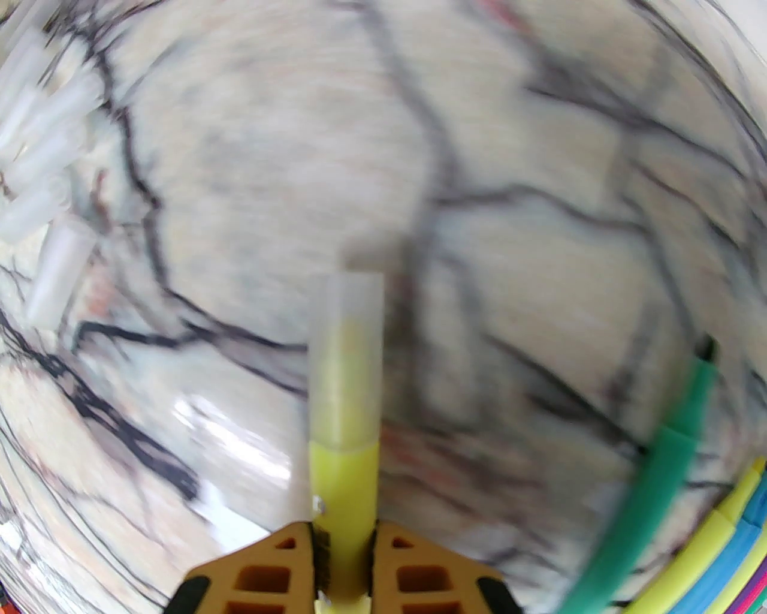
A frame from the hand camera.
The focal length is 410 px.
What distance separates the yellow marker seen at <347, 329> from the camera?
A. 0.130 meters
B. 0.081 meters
B
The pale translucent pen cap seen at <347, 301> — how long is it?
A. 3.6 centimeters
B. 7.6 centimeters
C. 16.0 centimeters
A
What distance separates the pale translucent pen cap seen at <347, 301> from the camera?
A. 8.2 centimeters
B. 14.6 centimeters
A
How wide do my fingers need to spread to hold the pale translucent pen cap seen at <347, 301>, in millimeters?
15 millimeters.
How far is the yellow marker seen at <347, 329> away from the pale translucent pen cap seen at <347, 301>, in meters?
0.006 meters.
